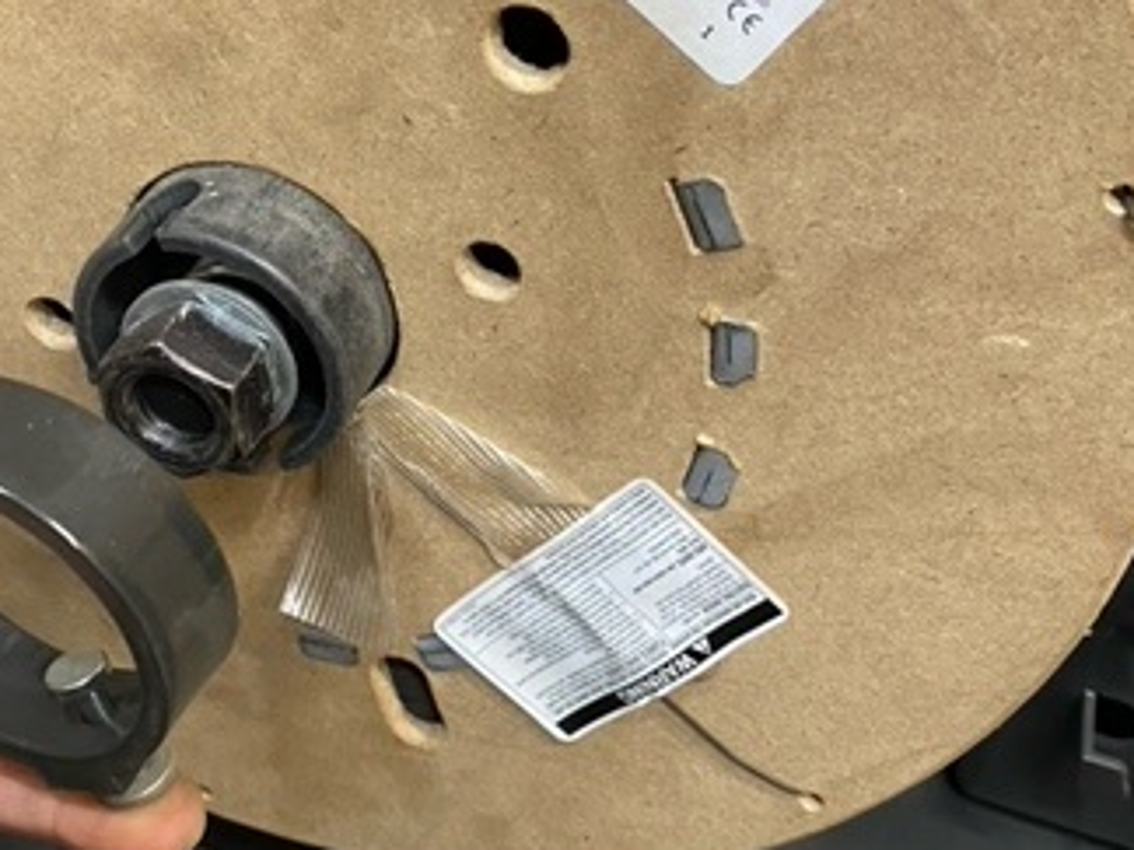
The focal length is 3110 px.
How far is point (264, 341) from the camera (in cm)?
47.5
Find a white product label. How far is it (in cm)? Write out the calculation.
Pixel: (610, 613)
Edge pixels: (463, 659), (750, 571)
Span in the image = √((750 − 463)² + (659 − 571)²) = 300 px
True span ≈ 5.0 cm
Depth = focal length × true span ÷ span in the image = 3110 × 5.0 ÷ 300 = 51.8 cm
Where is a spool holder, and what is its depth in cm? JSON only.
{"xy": [54, 512], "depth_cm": 46.0}
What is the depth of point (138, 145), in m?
0.488
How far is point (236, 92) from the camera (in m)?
0.475
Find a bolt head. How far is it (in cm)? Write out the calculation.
Pixel: (197, 379)
Edge pixels: (113, 344), (288, 411)
Span in the image = √((288 − 113)² + (411 − 344)²) = 187 px
True span ≈ 2.8 cm
Depth = focal length × true span ÷ span in the image = 3110 × 2.8 ÷ 187 = 46.6 cm
